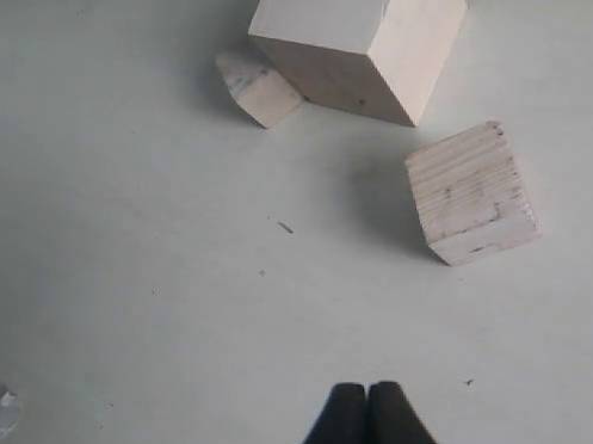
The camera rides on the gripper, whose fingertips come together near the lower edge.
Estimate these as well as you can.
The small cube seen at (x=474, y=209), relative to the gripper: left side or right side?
Right.

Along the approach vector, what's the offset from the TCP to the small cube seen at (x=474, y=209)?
0.169 meters.

